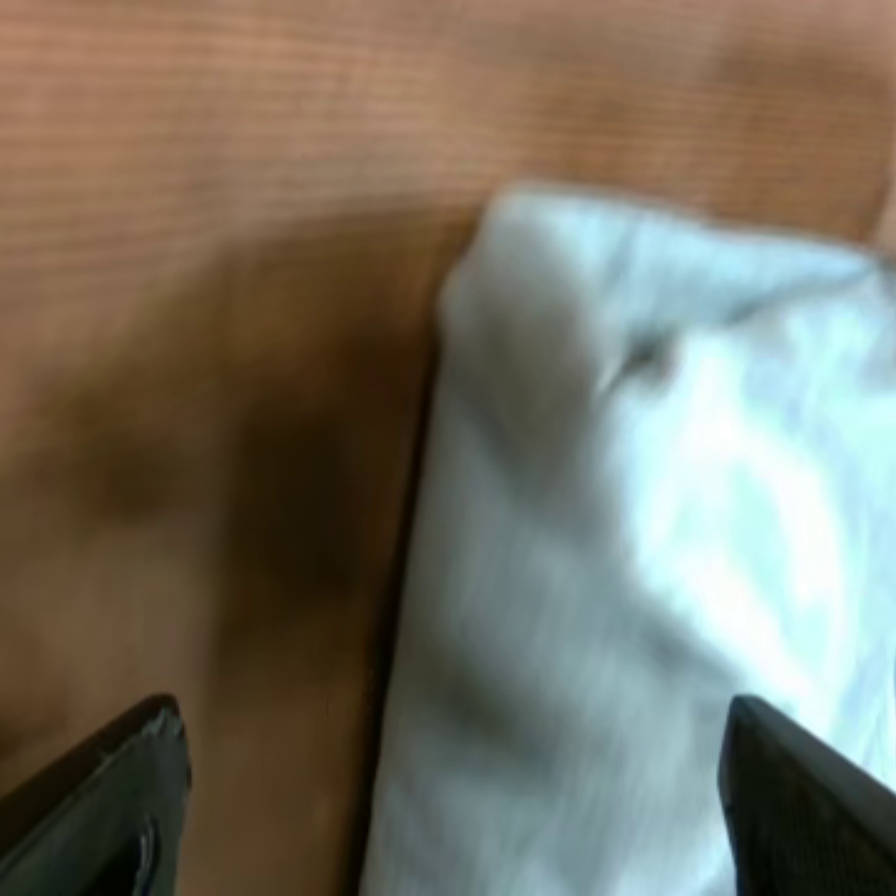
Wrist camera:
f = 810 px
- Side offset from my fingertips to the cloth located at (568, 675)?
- Close to 1.6 cm to the right.
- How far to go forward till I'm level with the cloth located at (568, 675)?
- 2.1 cm forward.
